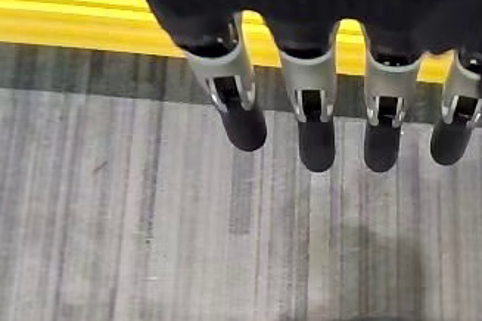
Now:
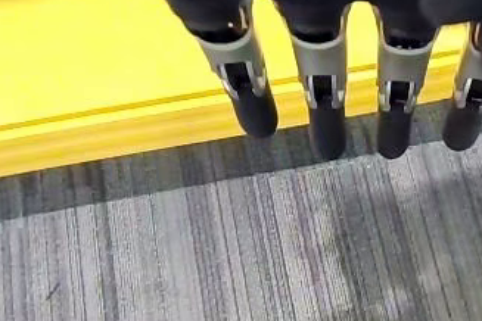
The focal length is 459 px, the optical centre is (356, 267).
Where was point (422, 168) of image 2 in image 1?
hidden
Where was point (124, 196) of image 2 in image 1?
[181, 100]
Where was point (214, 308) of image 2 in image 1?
[239, 220]
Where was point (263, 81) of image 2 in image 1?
moved
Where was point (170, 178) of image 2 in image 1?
hidden
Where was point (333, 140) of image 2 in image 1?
moved
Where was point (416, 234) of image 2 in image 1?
[429, 202]
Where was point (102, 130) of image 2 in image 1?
hidden
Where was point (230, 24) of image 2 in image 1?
on the gripper
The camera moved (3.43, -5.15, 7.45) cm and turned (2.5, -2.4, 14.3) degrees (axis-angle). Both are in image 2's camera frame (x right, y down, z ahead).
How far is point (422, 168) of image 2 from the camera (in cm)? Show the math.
Match in image 1: hidden, so can't triangulate
Depth: about 62.6 cm
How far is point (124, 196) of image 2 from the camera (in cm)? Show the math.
Match in image 1: (181, 100)
Lens distortion: small
Without the rotation = (181, 100) rotated by (-2.5, 2.4, -14.3) degrees = (172, 169)
Shift in x = 172 - 124 = 48 px
Pixels from centre = 172 - 356 = -184 px
Depth = (focal length * move right - pixels from centre * move ahead) / shift = (459 * 3.43 - (-184) * 7.45) / 48 = (1574.37 - (-1370.8)) / 48 = 2945.17 / 48 = 61.4 cm
